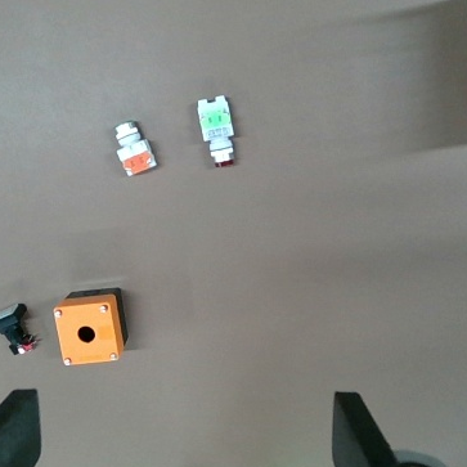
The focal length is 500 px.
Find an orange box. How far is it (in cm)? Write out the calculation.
Location: (89, 317)
Opposite edges: (57, 330), (125, 323)
Apparent size = √((125 - 57)² + (330 - 323)²) = 68 px
Actual size ≈ 8.3 cm
Depth = focal length · actual size / apparent size = 500 · 8.3 / 68 = 61.0 cm
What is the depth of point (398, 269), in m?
0.66
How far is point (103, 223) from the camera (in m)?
0.65
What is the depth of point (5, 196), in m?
0.65
